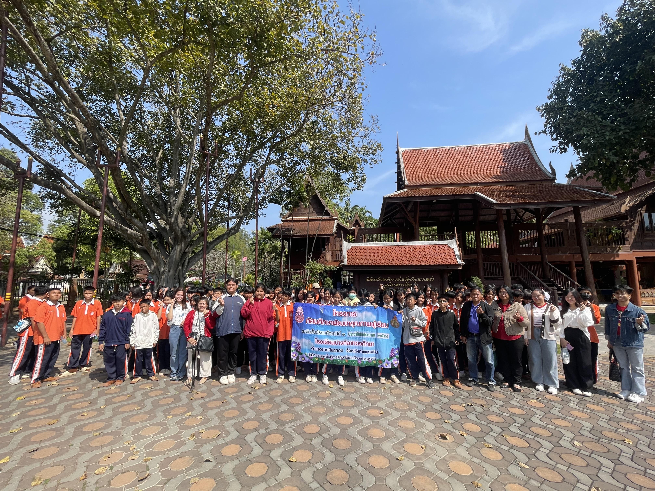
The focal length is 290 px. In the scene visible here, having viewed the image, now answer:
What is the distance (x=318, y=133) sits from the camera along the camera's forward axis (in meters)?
14.1

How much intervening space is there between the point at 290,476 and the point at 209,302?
3.59 m

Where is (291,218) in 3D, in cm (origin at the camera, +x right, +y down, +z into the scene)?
(-285, -210, 2267)

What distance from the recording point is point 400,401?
4449 mm

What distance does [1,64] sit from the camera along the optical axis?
635 centimetres

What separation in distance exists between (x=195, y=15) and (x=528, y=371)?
35.8 feet

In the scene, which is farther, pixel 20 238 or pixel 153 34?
pixel 20 238

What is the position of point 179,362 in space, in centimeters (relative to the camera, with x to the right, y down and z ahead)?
(-280, 222, 543)

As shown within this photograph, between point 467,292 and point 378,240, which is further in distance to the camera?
point 378,240

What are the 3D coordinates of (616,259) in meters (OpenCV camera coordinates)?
(15.56, 0.77, 15.47)

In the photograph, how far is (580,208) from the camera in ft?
46.3

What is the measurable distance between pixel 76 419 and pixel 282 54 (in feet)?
32.0

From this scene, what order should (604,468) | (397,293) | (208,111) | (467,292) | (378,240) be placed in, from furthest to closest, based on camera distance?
(378,240)
(208,111)
(397,293)
(467,292)
(604,468)

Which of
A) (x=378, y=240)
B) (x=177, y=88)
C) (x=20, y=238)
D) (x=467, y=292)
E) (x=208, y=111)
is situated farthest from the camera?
(x=20, y=238)

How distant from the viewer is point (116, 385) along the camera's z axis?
5113 millimetres

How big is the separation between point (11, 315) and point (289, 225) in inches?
615

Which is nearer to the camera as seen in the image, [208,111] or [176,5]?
[176,5]

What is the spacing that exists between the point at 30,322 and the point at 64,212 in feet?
57.8

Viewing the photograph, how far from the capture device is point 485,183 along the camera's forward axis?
1599cm

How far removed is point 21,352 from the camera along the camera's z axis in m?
5.38

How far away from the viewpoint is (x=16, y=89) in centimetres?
966

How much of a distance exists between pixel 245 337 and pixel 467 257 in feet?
44.2

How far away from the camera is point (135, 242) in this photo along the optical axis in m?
12.4
